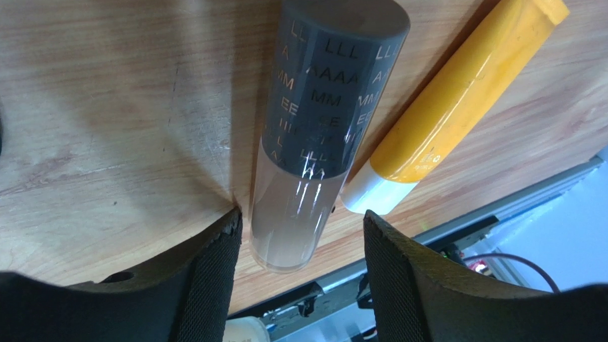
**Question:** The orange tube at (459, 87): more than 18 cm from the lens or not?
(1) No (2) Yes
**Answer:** 1

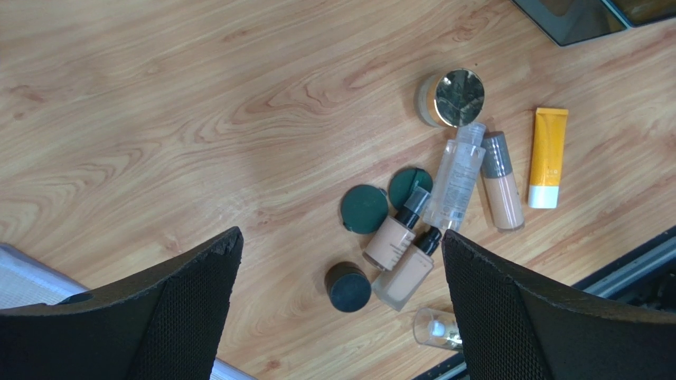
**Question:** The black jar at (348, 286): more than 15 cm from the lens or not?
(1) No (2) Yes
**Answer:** 2

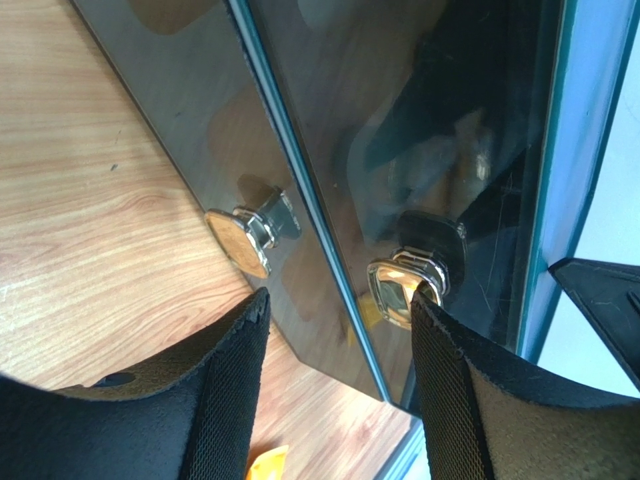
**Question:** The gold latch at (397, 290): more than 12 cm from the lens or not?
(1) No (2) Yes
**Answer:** 2

